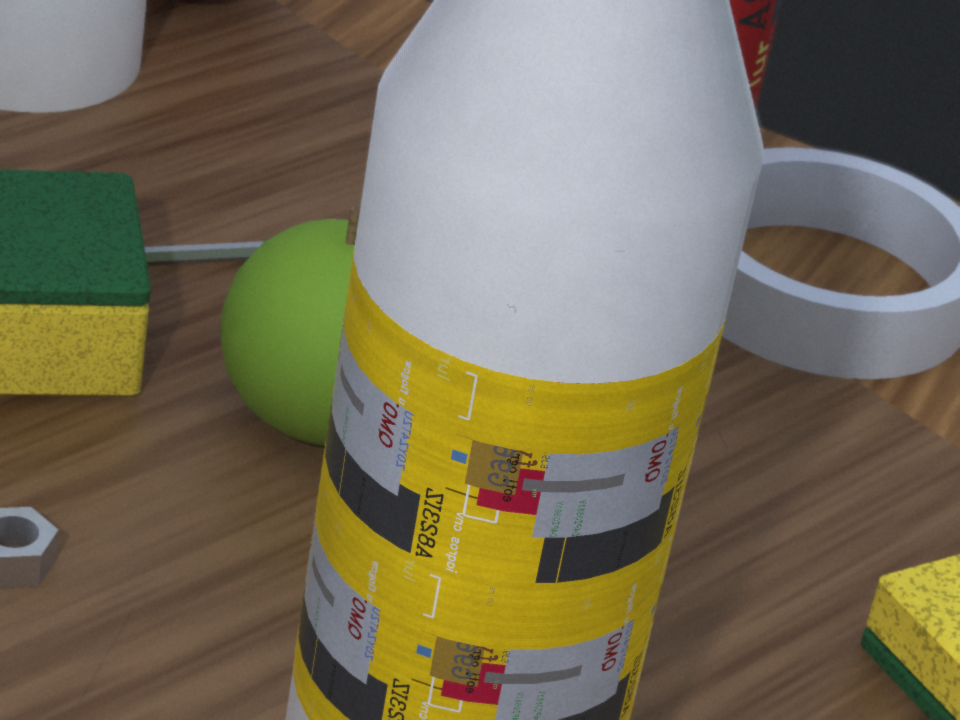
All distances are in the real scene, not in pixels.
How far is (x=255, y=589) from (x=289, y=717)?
85 mm

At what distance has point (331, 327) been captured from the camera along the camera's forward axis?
2.353 feet

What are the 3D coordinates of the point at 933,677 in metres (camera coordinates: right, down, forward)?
(0.113, 0.079, 0.692)

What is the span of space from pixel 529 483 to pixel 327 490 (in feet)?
0.179

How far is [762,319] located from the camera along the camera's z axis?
0.816 meters

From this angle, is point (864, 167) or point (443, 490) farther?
point (864, 167)

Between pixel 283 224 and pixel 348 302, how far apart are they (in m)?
0.288

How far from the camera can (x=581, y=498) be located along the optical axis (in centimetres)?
54.7

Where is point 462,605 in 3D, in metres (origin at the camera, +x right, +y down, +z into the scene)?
(-0.004, 0.049, 0.561)

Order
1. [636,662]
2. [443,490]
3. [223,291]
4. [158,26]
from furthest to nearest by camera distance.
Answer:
[158,26]
[223,291]
[636,662]
[443,490]

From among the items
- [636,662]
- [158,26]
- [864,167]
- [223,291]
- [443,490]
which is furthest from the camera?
[158,26]

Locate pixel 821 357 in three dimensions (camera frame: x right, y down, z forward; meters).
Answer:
(0.100, -0.001, 0.816)

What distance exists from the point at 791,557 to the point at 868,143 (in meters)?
1.539

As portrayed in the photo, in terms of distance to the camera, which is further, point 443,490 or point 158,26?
point 158,26

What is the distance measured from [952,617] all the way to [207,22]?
371 mm

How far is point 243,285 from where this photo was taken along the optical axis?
0.733 metres

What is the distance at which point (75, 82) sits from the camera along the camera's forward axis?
875 millimetres

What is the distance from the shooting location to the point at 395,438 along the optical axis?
1.800ft

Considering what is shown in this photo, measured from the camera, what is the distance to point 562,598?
0.561 m

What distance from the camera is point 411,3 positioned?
976 millimetres

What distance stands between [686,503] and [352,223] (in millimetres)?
120

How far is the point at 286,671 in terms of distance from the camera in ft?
2.219

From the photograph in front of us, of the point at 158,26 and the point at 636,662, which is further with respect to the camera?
the point at 158,26
